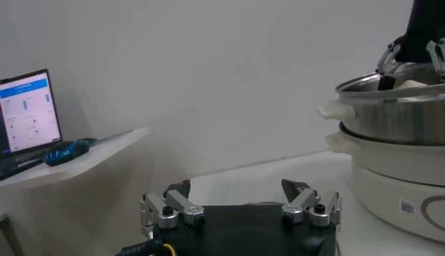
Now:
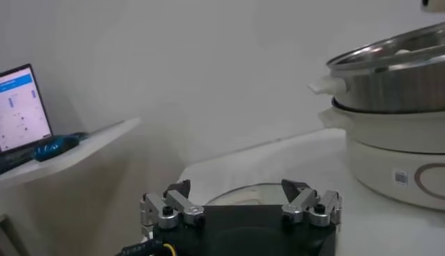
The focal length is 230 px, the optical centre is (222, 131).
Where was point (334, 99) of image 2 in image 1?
[342, 123]
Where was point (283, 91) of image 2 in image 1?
[290, 110]
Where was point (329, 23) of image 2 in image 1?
[338, 48]
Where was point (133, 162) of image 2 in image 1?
[137, 170]
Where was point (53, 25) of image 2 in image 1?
[72, 33]
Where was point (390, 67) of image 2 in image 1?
[399, 100]
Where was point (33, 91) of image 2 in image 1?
[47, 95]
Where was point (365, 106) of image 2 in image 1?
[373, 134]
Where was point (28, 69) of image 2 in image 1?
[45, 74]
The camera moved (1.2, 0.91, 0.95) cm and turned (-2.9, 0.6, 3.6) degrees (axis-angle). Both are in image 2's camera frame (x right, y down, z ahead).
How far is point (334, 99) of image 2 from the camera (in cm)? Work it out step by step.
Match in image 1: (342, 123)
Lens distortion: small
With the camera's turn undone = (342, 123) rotated by (2.9, -0.6, -3.6) degrees = (338, 104)
Shift in y = 104 - 99 = 5 px, too small to triangulate
Depth ≈ 40.8 cm
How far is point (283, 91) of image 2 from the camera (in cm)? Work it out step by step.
Match in image 1: (290, 110)
Lens distortion: small
With the camera's turn undone = (290, 110) rotated by (2.9, -0.6, -3.6) degrees = (286, 94)
Shift in x = 286 - 283 = 3 px, too small to triangulate
Depth ≈ 68.6 cm
